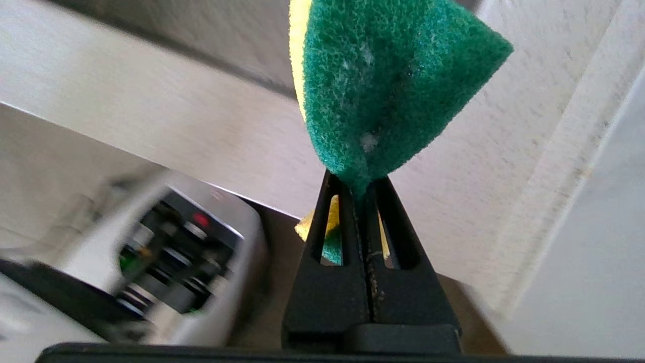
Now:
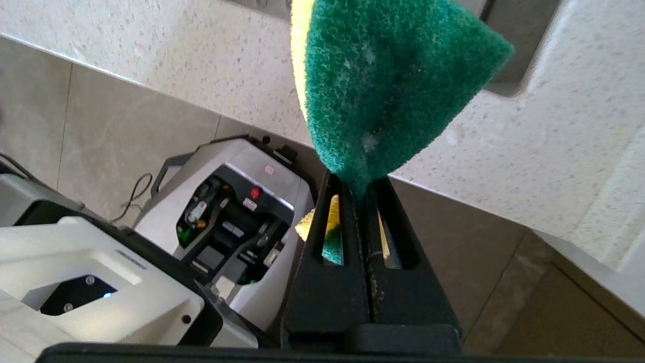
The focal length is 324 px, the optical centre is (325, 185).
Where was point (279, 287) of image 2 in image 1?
[229, 316]
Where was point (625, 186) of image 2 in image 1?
[513, 235]
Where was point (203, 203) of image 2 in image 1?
[149, 230]
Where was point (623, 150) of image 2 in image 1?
[513, 201]
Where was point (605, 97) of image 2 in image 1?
[494, 151]
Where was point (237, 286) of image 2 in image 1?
[179, 317]
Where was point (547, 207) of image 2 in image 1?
[450, 253]
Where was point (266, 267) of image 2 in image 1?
[214, 296]
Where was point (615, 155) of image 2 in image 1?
[506, 204]
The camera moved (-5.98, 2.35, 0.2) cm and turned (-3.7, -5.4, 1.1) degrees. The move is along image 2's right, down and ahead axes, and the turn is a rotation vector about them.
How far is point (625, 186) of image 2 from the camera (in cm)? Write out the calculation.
Match in image 1: (513, 235)
Lens distortion: small
Without the rotation = (513, 235) rotated by (3.7, 5.4, -1.1) degrees = (555, 212)
Parallax in x = 555 - 625 = -70 px
Pixels from centre = 555 - 325 = 230 px
Depth = (focal length × move right - pixels from centre × move ahead) / parallax = (324 × (-5.98) - 230 × 0.2) / (-70) = (-1937.52 - 46) / (-70) = -1983.52 / (-70) = 28.3 cm
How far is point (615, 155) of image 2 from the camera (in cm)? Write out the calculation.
Match in image 1: (506, 204)
Lens distortion: small
Without the rotation = (506, 204) rotated by (3.7, 5.4, -1.1) degrees = (548, 180)
Parallax in x = 548 - 615 = -67 px
Pixels from centre = 548 - 325 = 223 px
Depth = (focal length × move right - pixels from centre × move ahead) / parallax = (324 × (-5.98) - 223 × 0.2) / (-67) = (-1937.52 - 44.6) / (-67) = -1982.12 / (-67) = 29.6 cm
